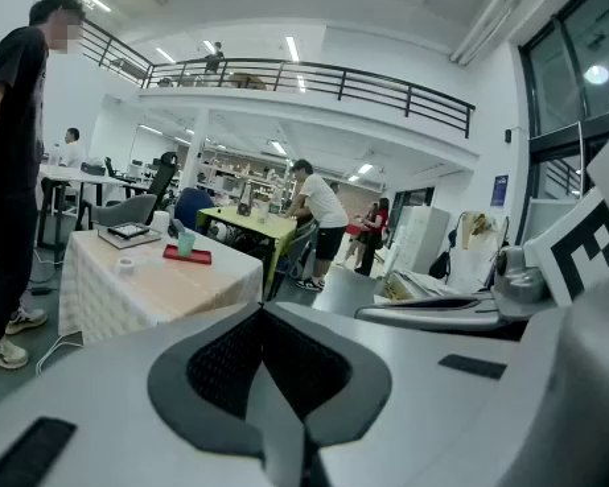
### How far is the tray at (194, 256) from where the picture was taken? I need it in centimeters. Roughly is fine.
75 centimeters

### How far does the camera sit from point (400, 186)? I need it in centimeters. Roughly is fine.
571 centimeters

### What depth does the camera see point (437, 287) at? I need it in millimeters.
2313 millimeters

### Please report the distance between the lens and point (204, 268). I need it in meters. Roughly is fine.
0.69 meters

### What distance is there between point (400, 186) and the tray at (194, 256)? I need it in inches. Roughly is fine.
245 inches

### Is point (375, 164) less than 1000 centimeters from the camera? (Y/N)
Y

